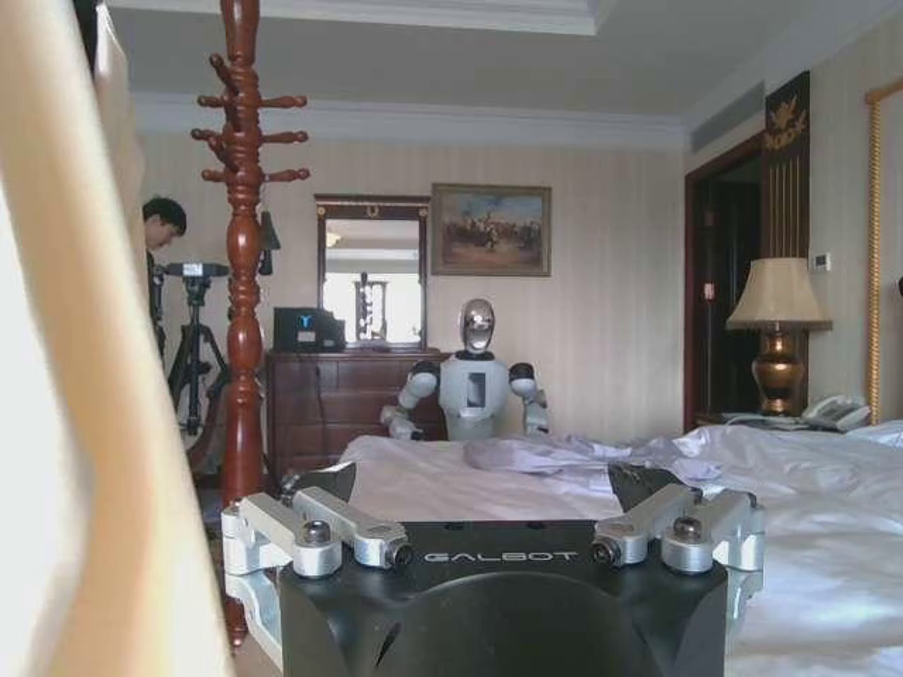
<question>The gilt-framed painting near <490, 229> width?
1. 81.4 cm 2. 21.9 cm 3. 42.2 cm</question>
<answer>1. 81.4 cm</answer>
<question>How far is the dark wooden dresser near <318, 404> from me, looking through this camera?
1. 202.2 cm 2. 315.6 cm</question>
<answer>2. 315.6 cm</answer>
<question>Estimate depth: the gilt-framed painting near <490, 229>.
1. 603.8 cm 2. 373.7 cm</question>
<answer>2. 373.7 cm</answer>
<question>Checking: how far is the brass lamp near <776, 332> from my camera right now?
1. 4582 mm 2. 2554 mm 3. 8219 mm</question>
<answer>2. 2554 mm</answer>
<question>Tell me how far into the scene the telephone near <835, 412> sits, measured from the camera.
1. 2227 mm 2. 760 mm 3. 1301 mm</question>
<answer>1. 2227 mm</answer>
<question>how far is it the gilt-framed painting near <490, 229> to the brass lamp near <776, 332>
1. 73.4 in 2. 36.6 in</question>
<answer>1. 73.4 in</answer>
